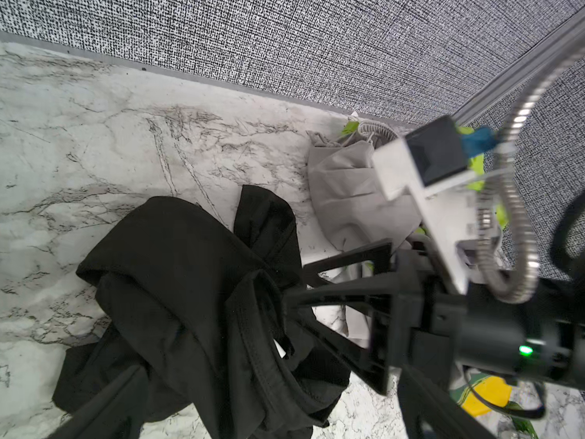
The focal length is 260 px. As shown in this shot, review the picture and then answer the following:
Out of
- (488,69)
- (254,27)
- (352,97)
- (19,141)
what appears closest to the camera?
(19,141)

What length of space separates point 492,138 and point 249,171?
28.9cm

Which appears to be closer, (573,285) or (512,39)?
(573,285)

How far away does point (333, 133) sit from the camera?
20.99 inches

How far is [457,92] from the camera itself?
0.727 meters

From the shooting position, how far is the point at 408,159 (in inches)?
6.21

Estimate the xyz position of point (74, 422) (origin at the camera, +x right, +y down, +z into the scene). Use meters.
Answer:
(-0.059, 0.051, 0.064)

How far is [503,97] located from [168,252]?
890mm

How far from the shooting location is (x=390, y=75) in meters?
0.602

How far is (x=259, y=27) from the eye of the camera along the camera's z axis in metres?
0.425

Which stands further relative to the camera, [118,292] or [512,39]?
[512,39]

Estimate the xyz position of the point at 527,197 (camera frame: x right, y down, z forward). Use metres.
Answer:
(0.579, -0.050, 0.703)

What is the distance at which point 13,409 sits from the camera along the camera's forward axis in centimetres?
17.3

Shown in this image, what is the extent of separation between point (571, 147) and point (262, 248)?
0.757m

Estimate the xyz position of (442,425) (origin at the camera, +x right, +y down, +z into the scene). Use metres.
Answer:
(0.038, 0.049, 0.068)

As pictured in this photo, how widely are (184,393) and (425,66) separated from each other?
715 millimetres

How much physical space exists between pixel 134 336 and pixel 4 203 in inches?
7.13

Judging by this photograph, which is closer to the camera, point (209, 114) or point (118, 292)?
point (118, 292)

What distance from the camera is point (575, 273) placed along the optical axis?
0.142 meters

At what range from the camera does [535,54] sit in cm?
67.3

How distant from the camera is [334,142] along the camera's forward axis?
469 millimetres

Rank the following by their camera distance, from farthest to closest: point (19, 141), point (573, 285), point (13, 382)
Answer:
point (19, 141)
point (13, 382)
point (573, 285)

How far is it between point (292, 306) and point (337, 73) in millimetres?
500
